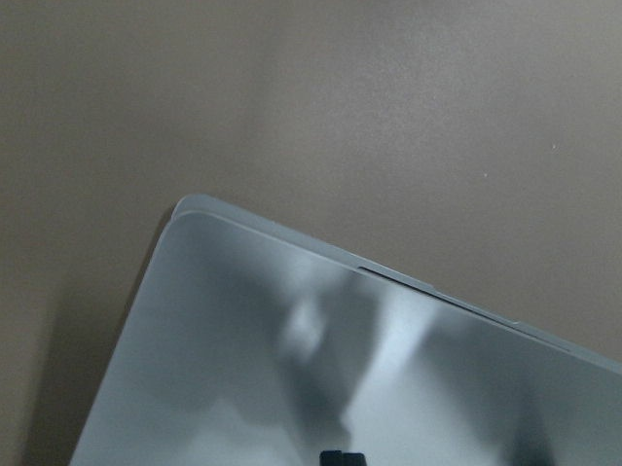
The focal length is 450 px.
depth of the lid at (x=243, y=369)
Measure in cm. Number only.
19.8
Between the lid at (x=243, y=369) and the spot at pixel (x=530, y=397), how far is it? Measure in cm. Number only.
15.8
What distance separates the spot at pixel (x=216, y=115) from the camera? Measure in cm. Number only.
20.2
